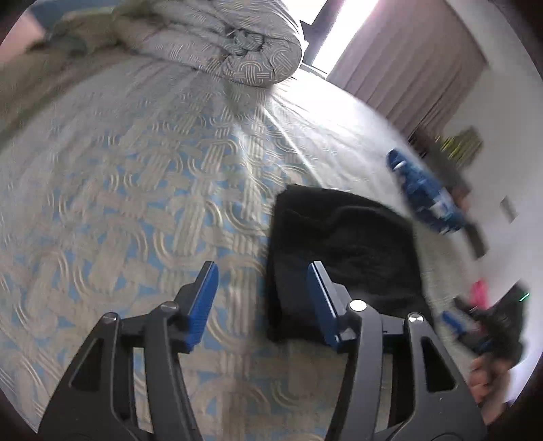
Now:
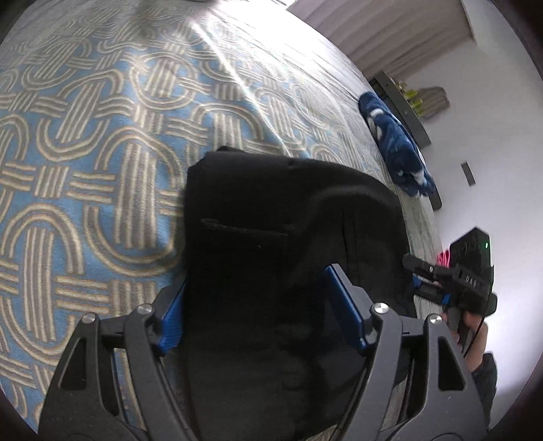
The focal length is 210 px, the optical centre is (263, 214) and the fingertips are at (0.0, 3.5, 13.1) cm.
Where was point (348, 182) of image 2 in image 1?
[362, 203]
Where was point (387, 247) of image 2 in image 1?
[395, 263]
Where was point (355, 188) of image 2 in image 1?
[367, 207]
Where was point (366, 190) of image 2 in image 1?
[376, 210]
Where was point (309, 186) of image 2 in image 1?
[332, 204]
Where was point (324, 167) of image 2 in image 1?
[347, 197]
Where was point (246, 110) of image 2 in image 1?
[303, 169]
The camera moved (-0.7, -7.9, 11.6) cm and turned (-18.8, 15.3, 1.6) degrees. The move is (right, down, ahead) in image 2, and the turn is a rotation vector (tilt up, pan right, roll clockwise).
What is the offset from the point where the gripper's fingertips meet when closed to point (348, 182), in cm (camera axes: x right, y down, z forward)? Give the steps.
Same point in image 1: (362, 203)
Lens distortion: small
With the camera's turn undone = (362, 203) rotated by (18.8, -15.3, -1.6) degrees = (303, 132)
Parallax in y = 132 - 182 = -50 px
Pixels from centre = 132 - 214 = -82 px
Depth = (focal length × move down - pixels from centre × move ahead) / parallax = (210 × (-7.9) - (-82) × 11.6) / (-50) = (-1659 - (-951.2)) / (-50) = -707.8 / (-50) = 14.2 cm
Right of the camera ≈ 6.1 cm
Down from the camera ≈ -2.4 cm
Offset = (right, down, depth) - fingertips = (6.1, -2.4, 14.2) - (0.0, 3.5, 13.1) = (6.1, -5.9, 1.1) cm
If I closed now, would that point be between the fingertips? no
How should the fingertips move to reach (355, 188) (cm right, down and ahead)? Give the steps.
Same point in image 1: (367, 207)
Lens distortion: small
With the camera's turn undone = (367, 207) rotated by (18.8, -15.3, -1.6) degrees = (307, 136)
Parallax in y = 136 - 188 = -52 px
Pixels from centre = 136 - 214 = -78 px
Depth = (focal length × move down - pixels from centre × move ahead) / parallax = (210 × (-7.9) - (-78) × 11.6) / (-52) = (-1659 - (-904.8)) / (-52) = -754.2 / (-52) = 14.5 cm
Right of the camera ≈ 6.9 cm
Down from the camera ≈ -2.0 cm
Offset = (right, down, depth) - fingertips = (6.9, -2.0, 14.5) - (0.0, 3.5, 13.1) = (6.9, -5.5, 1.4) cm
If I closed now, would that point be between the fingertips? no
